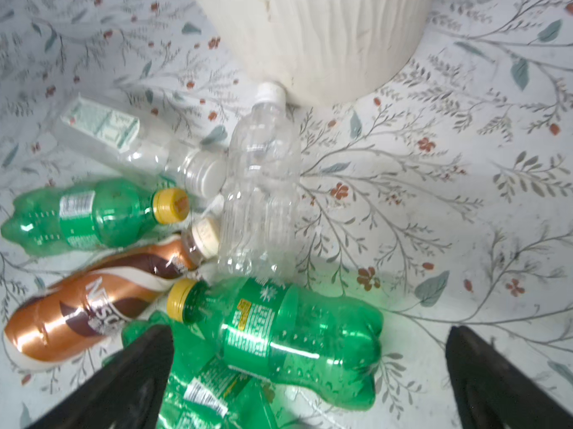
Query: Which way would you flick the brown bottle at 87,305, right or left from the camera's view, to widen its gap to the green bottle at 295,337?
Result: left
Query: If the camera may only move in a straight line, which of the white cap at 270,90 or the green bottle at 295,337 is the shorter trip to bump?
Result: the green bottle
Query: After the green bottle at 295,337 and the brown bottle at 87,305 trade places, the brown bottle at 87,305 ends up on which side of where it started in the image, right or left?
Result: right
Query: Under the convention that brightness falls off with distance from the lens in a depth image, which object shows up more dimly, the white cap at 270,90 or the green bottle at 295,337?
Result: the white cap
